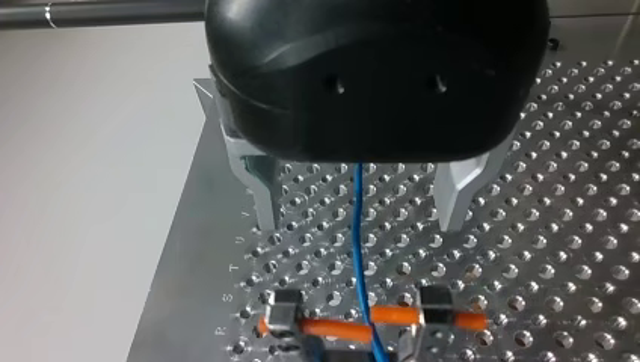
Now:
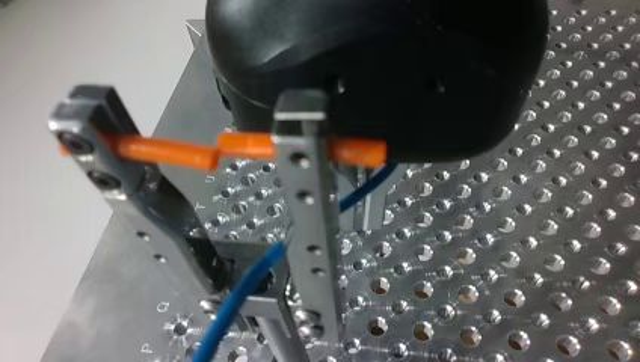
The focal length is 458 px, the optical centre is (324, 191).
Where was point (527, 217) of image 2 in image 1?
[520, 234]
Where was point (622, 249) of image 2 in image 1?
[600, 257]
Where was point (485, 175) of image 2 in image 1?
[482, 200]
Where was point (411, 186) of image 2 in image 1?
[421, 211]
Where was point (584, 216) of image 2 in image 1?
[568, 231]
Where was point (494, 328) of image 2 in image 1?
[502, 330]
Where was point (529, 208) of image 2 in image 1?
[521, 227]
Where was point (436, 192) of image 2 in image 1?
[442, 216]
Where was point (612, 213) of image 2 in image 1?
[590, 227]
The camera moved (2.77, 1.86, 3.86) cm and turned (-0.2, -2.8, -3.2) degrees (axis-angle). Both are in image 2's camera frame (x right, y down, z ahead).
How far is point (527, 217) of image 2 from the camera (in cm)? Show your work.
Match in image 1: (520, 234)
Lens distortion: small
Corrected for the turn = (520, 234) rotated by (0.2, 2.8, 3.2) degrees = (544, 245)
Shift in y = 245 - 217 = 28 px
Pixels from centre = 245 - 191 = 54 px
Depth = (focal length * move down - pixels from centre * move ahead) / shift = (458 * 1.86 - 54 * 3.86) / 28 = (851.88 - 208.44) / 28 = 643.44 / 28 = 23.0 cm
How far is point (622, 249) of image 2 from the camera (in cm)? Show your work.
Match in image 1: (600, 257)
Lens distortion: small
Corrected for the turn = (600, 257) rotated by (0.2, 2.8, 3.2) degrees = (627, 274)
Shift in y = 274 - 249 = 25 px
Pixels from centre = 274 - 191 = 83 px
Depth = (focal length * move down - pixels from centre * move ahead) / shift = (458 * 1.86 - 83 * 3.86) / 25 = (851.88 - 320.38) / 25 = 531.5 / 25 = 21.3 cm
